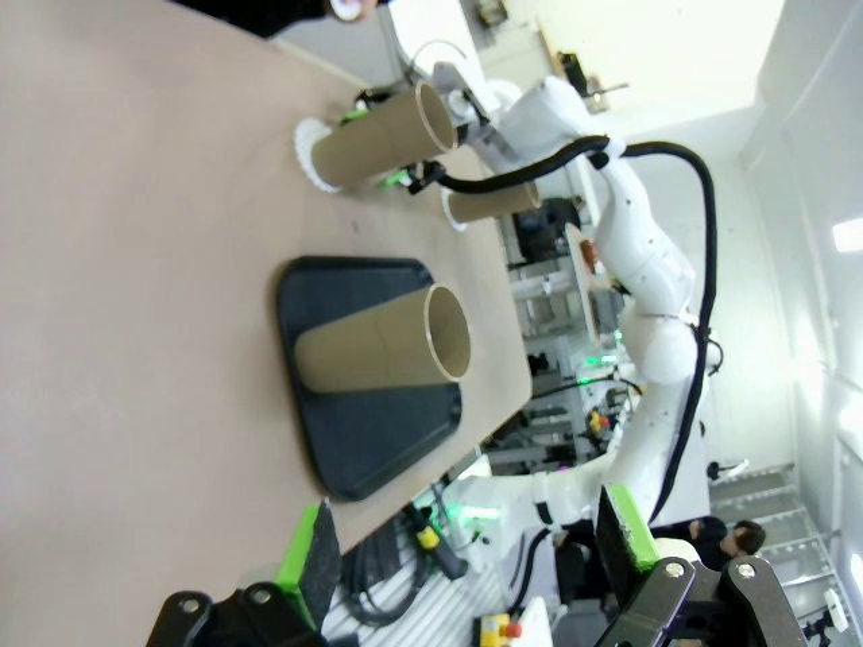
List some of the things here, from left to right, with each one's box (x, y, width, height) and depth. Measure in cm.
1. black tray: [276, 257, 185, 244], 53.0 cm
2. white scalloped coaster: [294, 117, 47, 76], 55.9 cm

